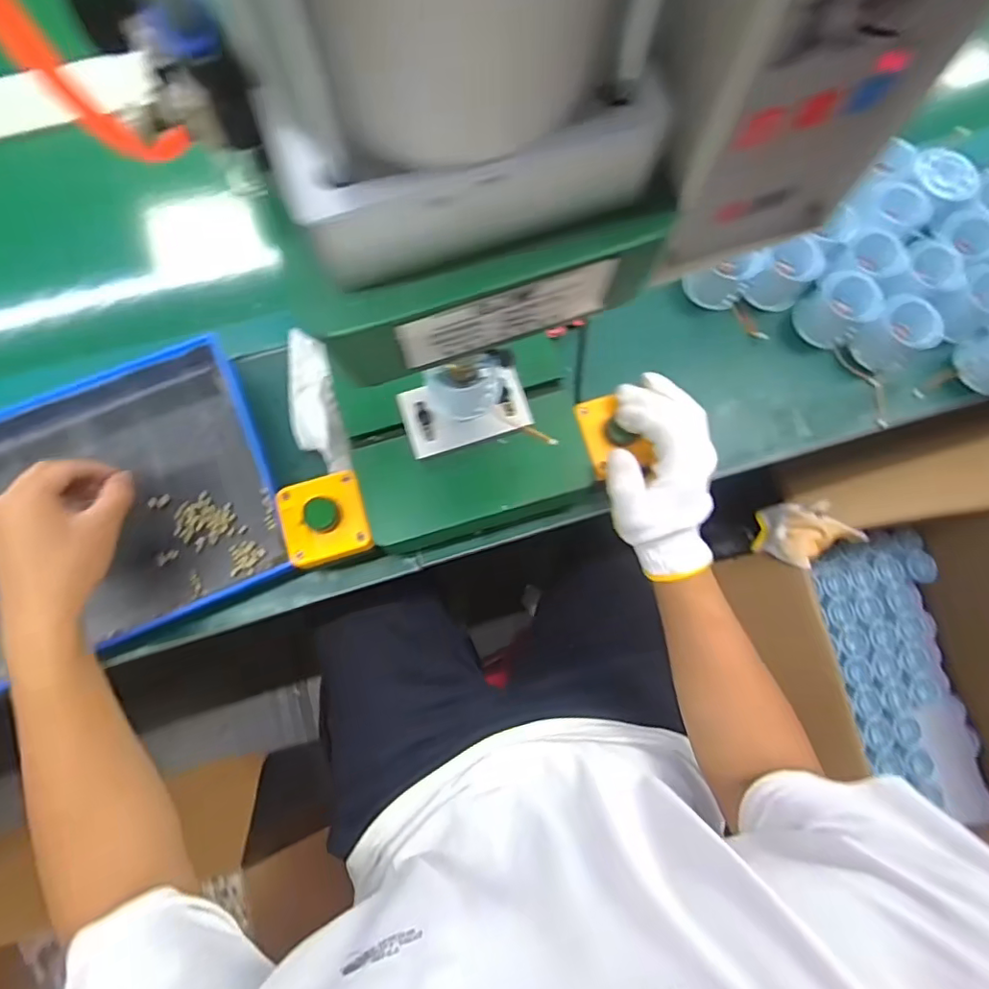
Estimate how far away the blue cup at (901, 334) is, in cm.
54.6
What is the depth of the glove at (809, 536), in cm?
82.8
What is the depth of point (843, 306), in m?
0.518
